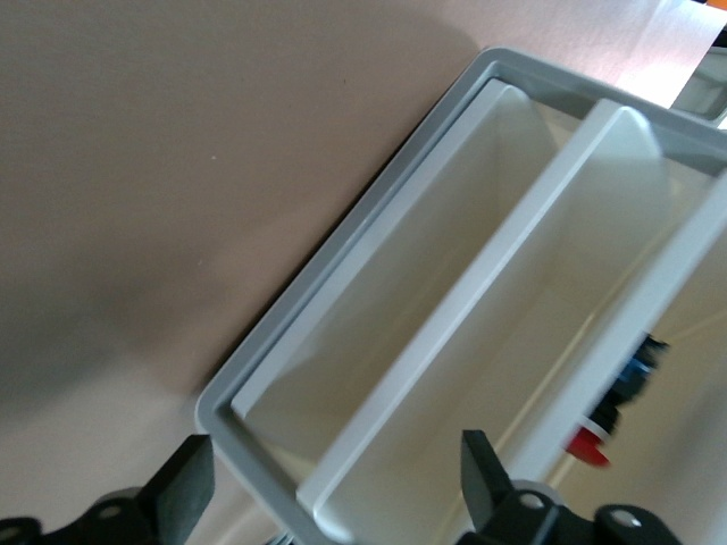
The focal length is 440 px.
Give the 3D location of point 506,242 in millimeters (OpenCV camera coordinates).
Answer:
(67, -17, 212)

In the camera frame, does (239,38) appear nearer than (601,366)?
Yes

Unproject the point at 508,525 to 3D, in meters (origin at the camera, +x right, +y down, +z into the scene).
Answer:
(0.031, 0.055, 0.096)

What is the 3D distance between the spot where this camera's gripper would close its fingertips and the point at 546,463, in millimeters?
91

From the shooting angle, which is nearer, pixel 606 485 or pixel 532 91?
pixel 532 91

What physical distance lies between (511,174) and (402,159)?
0.066 m

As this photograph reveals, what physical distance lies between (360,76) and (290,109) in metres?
0.042

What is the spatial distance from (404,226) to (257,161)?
0.312ft

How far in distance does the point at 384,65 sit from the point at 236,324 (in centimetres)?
15.4

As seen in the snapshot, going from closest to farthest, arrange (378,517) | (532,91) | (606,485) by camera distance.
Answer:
1. (378,517)
2. (532,91)
3. (606,485)

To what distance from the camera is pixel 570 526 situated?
102 mm

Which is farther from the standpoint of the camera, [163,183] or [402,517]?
[402,517]

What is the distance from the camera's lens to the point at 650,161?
225 millimetres

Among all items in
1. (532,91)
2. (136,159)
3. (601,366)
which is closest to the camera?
(136,159)

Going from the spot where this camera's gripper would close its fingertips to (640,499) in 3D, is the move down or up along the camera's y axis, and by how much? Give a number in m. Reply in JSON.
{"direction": "down", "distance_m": 0.064}

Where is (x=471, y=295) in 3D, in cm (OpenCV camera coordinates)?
(5.0, 0.9, 20.8)

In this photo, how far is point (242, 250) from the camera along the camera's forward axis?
0.691ft

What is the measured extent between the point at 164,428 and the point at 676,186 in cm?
30.7

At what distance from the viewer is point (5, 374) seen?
0.154 meters

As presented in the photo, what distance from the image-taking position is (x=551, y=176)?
0.706ft

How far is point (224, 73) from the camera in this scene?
0.493ft

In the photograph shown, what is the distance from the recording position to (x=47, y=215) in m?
0.134

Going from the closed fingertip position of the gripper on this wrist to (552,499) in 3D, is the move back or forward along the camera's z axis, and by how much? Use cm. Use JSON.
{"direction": "back", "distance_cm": 5.8}

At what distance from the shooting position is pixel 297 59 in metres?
0.169

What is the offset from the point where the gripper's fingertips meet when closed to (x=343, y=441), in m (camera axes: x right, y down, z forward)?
(0.000, 0.013, 0.039)

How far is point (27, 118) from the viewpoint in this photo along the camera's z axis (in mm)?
116

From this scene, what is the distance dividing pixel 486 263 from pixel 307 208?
0.311 feet
